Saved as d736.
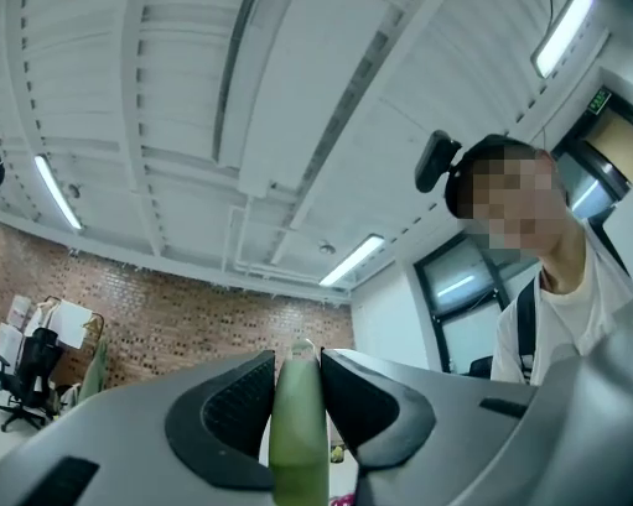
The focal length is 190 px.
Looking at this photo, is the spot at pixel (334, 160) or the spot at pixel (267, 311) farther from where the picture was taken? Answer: the spot at pixel (267, 311)
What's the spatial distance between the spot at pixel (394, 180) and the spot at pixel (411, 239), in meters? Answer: about 0.95m
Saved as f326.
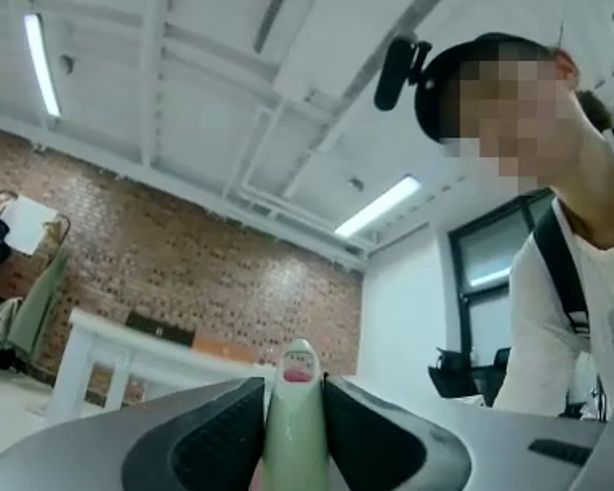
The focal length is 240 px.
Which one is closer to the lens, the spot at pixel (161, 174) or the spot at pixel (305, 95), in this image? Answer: the spot at pixel (305, 95)
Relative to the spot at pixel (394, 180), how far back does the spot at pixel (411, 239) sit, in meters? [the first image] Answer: about 0.59m
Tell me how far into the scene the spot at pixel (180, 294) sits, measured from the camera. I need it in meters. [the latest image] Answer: about 2.34m
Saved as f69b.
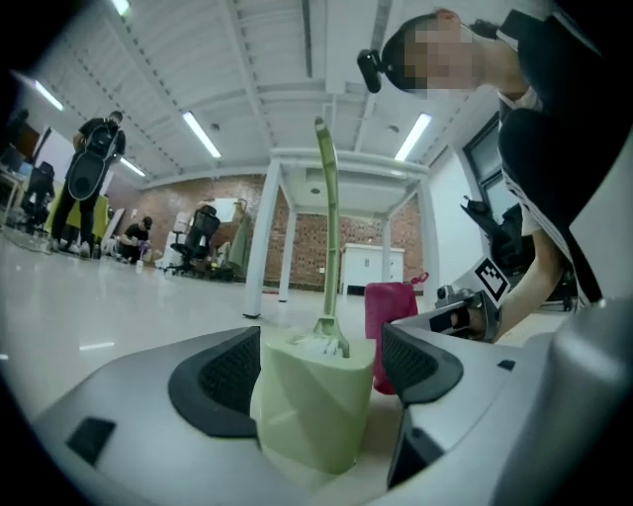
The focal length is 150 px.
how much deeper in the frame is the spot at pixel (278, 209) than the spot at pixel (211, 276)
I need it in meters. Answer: about 0.73m
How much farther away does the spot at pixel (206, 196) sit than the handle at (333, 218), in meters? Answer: about 2.74m
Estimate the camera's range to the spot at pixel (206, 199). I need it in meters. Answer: about 2.60m
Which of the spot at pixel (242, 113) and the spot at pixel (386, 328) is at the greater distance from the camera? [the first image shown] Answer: the spot at pixel (386, 328)
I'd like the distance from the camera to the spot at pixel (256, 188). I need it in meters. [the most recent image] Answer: about 3.00m
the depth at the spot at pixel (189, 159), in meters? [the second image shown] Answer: about 2.78m
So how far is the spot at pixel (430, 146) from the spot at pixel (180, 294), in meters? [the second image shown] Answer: about 3.01m
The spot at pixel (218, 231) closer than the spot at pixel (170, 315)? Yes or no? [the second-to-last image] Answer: no
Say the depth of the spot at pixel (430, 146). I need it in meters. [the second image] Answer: about 2.25m
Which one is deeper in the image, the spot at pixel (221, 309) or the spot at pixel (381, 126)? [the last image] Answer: the spot at pixel (381, 126)
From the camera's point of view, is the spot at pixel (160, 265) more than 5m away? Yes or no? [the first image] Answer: no
